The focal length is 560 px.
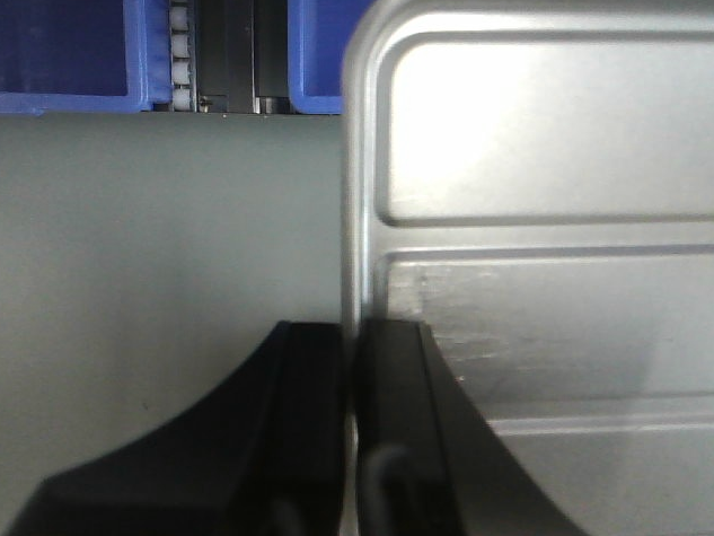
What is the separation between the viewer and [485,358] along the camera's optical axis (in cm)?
13.4

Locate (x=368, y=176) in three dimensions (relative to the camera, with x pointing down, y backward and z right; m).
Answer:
(-0.019, -0.114, 0.002)

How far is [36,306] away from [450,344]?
0.941 metres

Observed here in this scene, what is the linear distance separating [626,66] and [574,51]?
0.012 metres

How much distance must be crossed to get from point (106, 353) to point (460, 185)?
91.6cm

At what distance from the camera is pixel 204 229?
0.902 meters

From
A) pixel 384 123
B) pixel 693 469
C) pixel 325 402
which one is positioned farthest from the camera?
pixel 693 469

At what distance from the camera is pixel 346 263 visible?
0.389 ft

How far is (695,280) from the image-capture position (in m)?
0.135

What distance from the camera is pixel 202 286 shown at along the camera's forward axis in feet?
2.991

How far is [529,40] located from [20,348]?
998mm

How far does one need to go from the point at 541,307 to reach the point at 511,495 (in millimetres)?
70

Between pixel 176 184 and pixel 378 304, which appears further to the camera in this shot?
pixel 176 184

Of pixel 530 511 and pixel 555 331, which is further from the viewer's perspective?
pixel 555 331

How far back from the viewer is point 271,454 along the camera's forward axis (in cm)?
7.4

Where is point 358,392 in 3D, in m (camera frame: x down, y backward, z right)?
(0.024, -0.108, 0.000)

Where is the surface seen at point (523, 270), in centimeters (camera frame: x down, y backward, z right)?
(0.0, -12.8, 3.8)

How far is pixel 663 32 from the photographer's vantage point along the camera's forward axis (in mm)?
113

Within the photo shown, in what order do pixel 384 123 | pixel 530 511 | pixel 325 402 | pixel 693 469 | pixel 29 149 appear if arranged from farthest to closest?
pixel 29 149 → pixel 693 469 → pixel 384 123 → pixel 325 402 → pixel 530 511

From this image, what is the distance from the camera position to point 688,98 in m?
0.119

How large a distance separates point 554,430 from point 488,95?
0.272 feet

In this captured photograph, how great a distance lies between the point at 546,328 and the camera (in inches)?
5.25

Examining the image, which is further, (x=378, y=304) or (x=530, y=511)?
(x=378, y=304)
